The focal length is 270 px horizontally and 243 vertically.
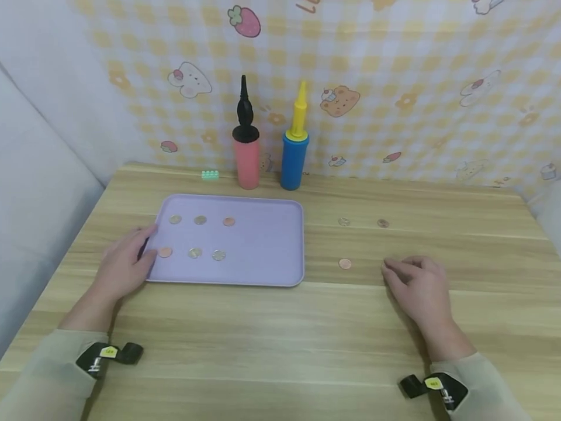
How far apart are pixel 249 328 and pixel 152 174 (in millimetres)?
441

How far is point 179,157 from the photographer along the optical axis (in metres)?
0.655

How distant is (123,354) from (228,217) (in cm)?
30.7

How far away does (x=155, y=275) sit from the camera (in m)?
0.495

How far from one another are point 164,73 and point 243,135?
0.557 ft

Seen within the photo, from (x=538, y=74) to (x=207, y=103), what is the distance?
0.590 m

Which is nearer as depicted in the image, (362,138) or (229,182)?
(362,138)

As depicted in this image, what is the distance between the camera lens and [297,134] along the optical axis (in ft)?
1.725

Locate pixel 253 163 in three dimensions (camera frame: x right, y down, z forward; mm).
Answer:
(-58, -112, 583)

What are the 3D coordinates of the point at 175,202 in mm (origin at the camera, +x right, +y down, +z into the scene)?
(-230, -21, 604)

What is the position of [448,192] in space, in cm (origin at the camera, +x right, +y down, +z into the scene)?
(43.1, -5.2, 68.7)

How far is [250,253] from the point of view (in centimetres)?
53.3

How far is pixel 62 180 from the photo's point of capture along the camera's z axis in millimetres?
554

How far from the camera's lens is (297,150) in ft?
1.796

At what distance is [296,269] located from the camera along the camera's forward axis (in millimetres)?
511

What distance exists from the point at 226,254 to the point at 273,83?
35.3cm

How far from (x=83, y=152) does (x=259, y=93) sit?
1.351 ft

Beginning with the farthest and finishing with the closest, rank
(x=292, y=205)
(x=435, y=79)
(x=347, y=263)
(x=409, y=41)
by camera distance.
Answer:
1. (x=292, y=205)
2. (x=347, y=263)
3. (x=435, y=79)
4. (x=409, y=41)

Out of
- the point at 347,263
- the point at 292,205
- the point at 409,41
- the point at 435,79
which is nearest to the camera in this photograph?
the point at 409,41

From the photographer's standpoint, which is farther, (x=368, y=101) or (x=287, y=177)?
(x=287, y=177)

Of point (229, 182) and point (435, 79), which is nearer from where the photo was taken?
point (435, 79)

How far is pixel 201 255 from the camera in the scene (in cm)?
52.8

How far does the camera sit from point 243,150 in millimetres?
553
